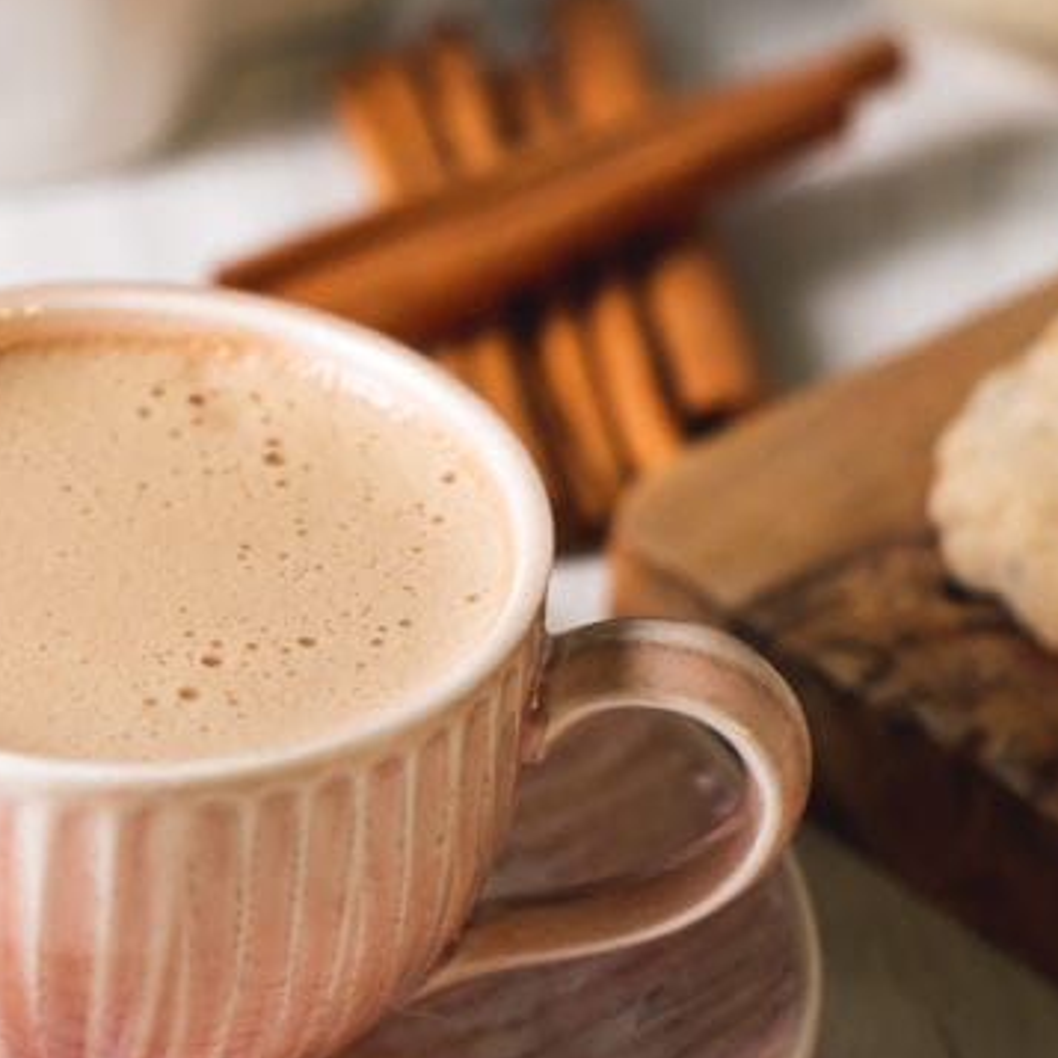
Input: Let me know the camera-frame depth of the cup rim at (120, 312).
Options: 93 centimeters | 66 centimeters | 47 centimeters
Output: 47 centimeters
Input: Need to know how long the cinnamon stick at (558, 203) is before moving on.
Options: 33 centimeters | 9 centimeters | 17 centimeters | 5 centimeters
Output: 9 centimeters
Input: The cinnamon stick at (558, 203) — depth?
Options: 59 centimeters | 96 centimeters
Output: 59 centimeters
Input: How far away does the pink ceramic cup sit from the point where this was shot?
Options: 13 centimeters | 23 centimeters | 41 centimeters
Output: 41 centimeters
